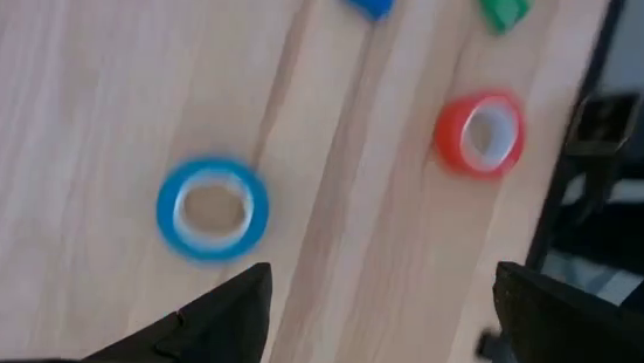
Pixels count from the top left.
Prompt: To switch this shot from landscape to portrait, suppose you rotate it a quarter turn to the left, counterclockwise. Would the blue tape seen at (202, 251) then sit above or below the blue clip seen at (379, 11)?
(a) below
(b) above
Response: (a)

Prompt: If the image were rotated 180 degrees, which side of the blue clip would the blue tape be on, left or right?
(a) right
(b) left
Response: (a)

